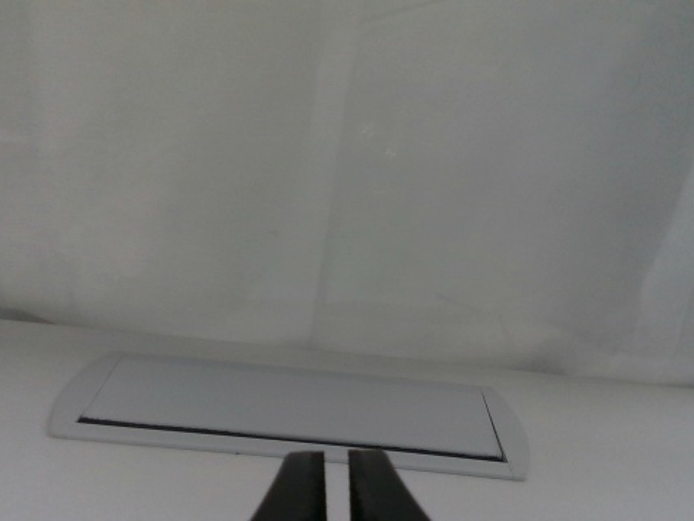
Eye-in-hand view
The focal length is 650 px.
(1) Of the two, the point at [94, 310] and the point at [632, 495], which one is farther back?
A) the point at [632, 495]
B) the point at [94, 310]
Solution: B
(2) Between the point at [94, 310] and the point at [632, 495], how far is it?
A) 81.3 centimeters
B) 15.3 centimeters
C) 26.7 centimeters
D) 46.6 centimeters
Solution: D
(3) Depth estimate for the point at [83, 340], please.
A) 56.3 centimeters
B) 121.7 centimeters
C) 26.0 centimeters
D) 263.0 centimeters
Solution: A
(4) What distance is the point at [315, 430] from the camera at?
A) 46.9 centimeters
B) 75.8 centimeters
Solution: A
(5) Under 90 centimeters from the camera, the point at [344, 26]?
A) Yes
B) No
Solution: A
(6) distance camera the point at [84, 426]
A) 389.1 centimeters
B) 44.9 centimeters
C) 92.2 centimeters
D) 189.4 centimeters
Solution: B
